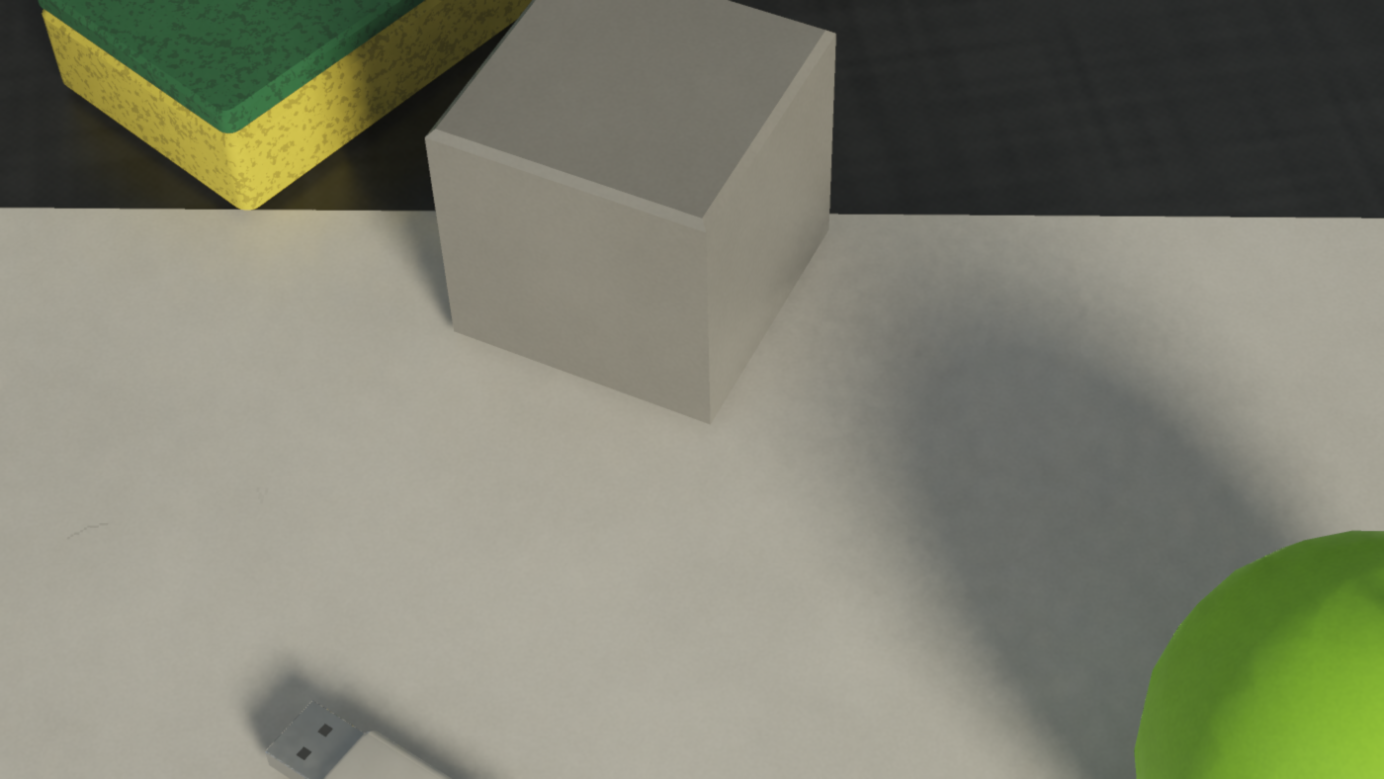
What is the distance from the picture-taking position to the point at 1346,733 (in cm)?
31.5

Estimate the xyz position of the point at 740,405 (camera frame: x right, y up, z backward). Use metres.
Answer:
(0.009, -0.003, -0.432)

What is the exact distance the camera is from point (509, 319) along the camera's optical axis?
17.02 inches

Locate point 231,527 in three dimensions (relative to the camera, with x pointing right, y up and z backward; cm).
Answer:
(-8.2, -2.5, -41.7)

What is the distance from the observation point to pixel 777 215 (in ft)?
1.39

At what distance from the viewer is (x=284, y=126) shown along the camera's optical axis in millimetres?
458

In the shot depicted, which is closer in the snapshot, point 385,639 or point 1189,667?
point 1189,667

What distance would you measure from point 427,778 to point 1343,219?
0.697ft

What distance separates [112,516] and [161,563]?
15 mm

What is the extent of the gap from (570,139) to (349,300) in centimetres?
7.2

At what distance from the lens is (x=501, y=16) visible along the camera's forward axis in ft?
1.62

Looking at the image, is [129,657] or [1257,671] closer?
[1257,671]

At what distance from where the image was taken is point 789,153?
417 mm

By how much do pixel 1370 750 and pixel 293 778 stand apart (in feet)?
0.56

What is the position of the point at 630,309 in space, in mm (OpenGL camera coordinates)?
(-11, 14, -413)

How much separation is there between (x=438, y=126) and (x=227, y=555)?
0.08 m

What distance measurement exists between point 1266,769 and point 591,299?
15.3 centimetres

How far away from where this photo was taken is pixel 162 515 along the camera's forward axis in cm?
41.9

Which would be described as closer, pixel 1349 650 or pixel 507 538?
pixel 1349 650

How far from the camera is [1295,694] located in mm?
320

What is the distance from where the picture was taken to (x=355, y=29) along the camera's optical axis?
0.46 m
